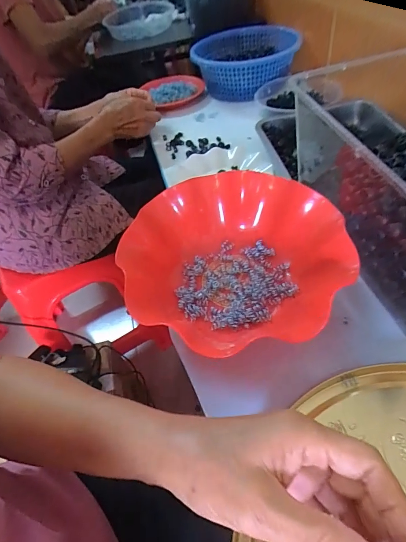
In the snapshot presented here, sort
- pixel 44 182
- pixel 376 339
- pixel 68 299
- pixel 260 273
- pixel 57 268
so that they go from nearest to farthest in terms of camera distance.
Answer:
pixel 376 339, pixel 260 273, pixel 44 182, pixel 57 268, pixel 68 299

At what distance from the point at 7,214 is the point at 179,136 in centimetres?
39.5

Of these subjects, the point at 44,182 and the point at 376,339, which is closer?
the point at 376,339

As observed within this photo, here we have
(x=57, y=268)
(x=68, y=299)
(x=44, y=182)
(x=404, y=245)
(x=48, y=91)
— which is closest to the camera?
(x=404, y=245)

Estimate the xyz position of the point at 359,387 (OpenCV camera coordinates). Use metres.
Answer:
(0.140, 0.104, 0.290)

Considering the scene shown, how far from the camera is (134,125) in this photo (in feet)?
2.281

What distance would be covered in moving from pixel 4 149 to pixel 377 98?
0.699 m

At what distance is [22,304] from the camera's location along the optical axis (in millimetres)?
778

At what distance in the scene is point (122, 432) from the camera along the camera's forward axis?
0.214 metres

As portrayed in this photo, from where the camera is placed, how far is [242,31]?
0.870 metres

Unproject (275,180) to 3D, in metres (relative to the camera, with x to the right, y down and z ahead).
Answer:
(0.087, -0.109, 0.386)

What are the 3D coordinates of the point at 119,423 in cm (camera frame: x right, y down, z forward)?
(-5.7, 10.4, 22.0)

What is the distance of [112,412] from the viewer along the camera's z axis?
0.230 m

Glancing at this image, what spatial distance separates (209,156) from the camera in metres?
0.663

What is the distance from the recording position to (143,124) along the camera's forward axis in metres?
0.695

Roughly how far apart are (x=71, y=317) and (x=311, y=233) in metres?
1.162

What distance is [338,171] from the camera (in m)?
0.357

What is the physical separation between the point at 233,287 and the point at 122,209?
1.526 feet

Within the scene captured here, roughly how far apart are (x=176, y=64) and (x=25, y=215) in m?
1.337

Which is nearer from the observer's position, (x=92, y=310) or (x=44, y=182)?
(x=44, y=182)

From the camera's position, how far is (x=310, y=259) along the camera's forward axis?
0.348 meters

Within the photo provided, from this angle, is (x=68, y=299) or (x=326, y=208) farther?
(x=68, y=299)

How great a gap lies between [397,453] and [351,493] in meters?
0.095
